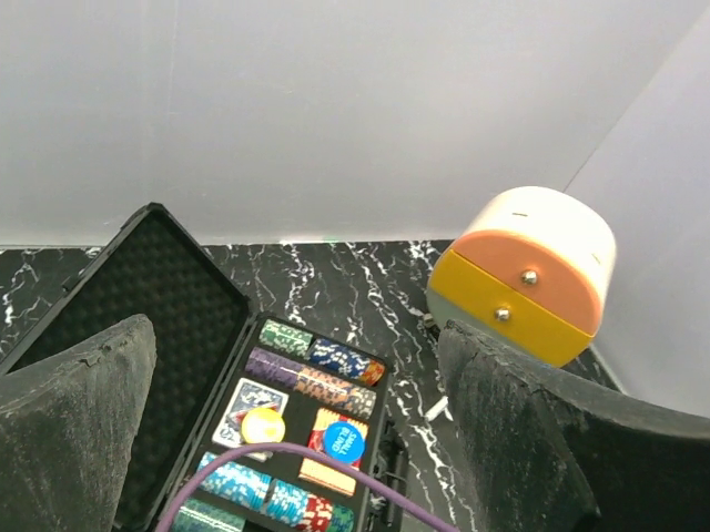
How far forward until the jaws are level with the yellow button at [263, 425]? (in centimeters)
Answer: Looks like 13.7 cm.
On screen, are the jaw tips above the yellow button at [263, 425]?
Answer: Yes.
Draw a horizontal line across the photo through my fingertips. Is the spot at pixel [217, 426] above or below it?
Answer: In the photo, the spot at pixel [217, 426] is below the fingertips.
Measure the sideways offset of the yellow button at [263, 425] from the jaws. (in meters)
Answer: 0.044 m to the left or so.
